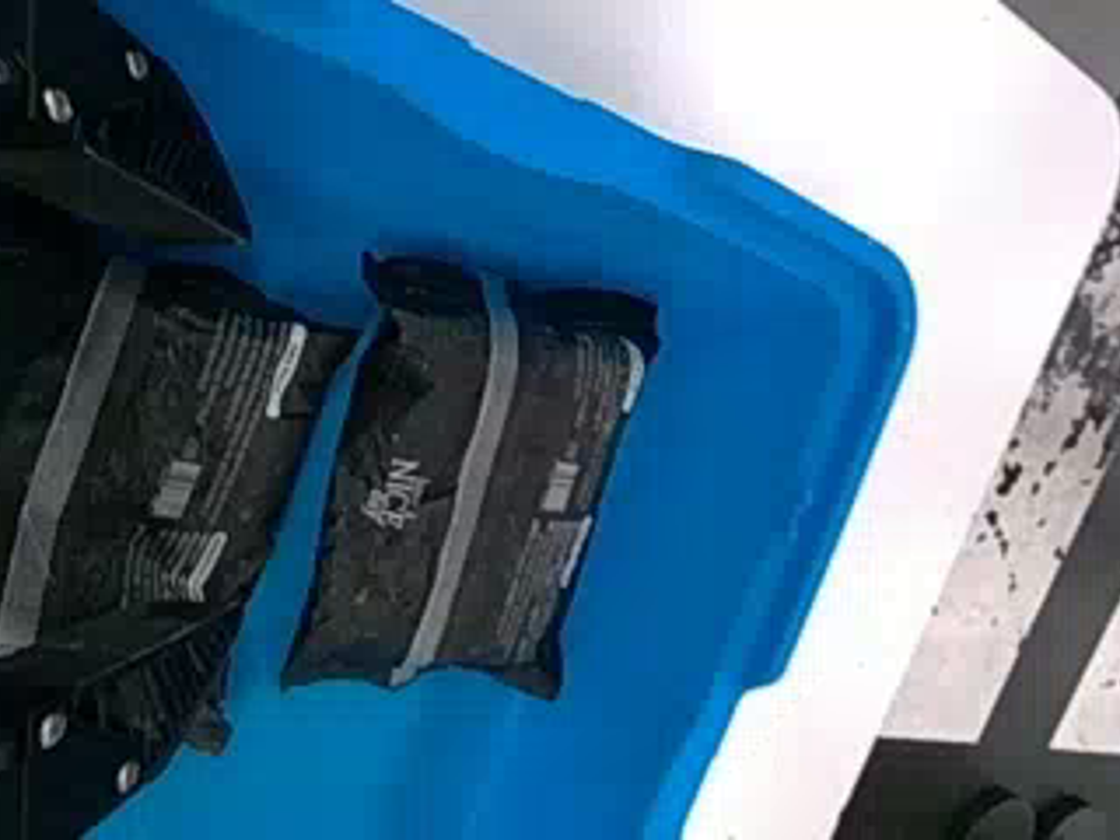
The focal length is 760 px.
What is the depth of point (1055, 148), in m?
0.301
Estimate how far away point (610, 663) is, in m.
0.236
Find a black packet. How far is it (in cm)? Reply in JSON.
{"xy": [502, 369], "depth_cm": 18.9}
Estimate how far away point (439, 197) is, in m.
0.180
